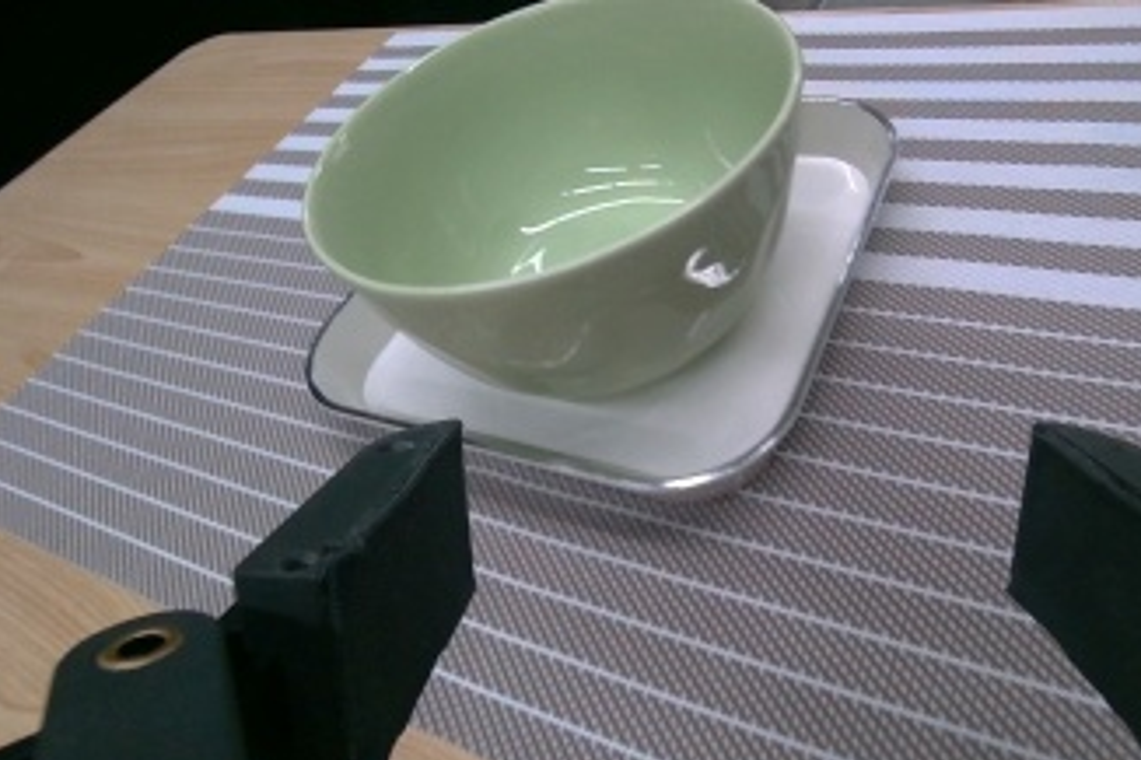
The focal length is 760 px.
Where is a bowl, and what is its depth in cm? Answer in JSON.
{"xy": [551, 183], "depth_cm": 24.8}
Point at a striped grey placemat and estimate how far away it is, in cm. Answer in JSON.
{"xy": [750, 663], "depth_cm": 16.0}
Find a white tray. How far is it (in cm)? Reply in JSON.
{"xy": [673, 443], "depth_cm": 19.6}
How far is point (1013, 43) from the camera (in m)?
0.270
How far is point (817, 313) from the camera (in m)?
0.210
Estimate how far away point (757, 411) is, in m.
0.194
